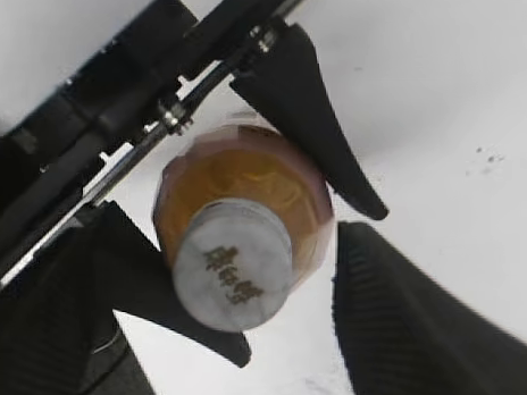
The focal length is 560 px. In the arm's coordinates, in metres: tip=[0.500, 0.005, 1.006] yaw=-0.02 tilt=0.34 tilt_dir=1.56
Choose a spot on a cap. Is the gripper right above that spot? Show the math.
Cap: pixel (233, 277)
Going straight down, the gripper lands at: (217, 248)
Error right in the picture ≈ 0.004 m
Error up in the picture ≈ -0.008 m
Picture right, in the arm's axes = (cos(yaw), sin(yaw)) = (cos(-0.02), sin(-0.02)) = (1.000, -0.020)
Picture up, in the arm's axes = (-sin(yaw), cos(yaw)) = (0.020, 1.000)
Move = error right × picture right + error up × picture up = 0.004 × (1.000, -0.020) + (-0.008) × (0.020, 1.000) = (0.004, -0.008) m
Target = tip + move = (0.500, 0.005) + (0.004, -0.008) = (0.504, -0.003) m
Distance to move = √(0.004² + (-0.008)²) = 0.009 m
Lined up (within 0.02 m)? 0.009 < 0.02, so yes
